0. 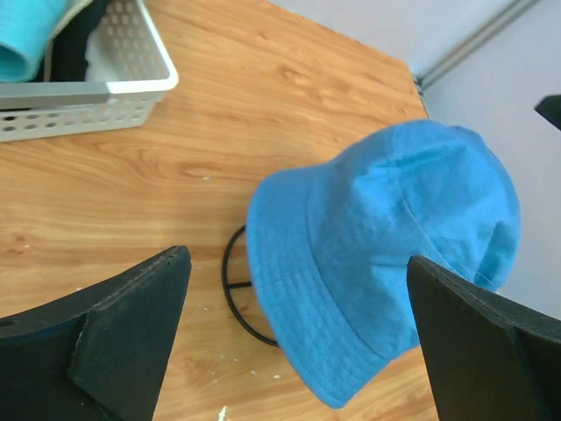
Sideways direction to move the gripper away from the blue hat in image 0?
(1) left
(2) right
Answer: (1) left
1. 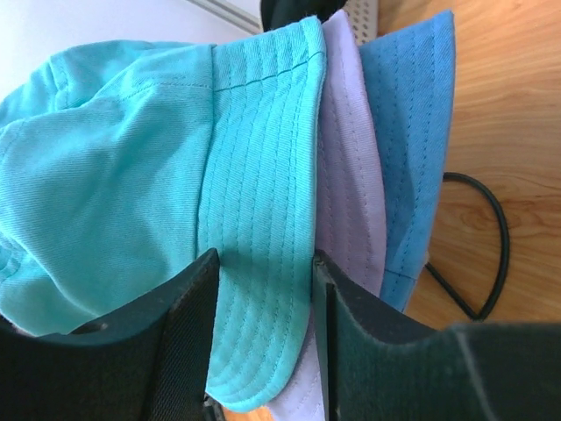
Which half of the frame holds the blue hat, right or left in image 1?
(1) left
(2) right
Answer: (1) left
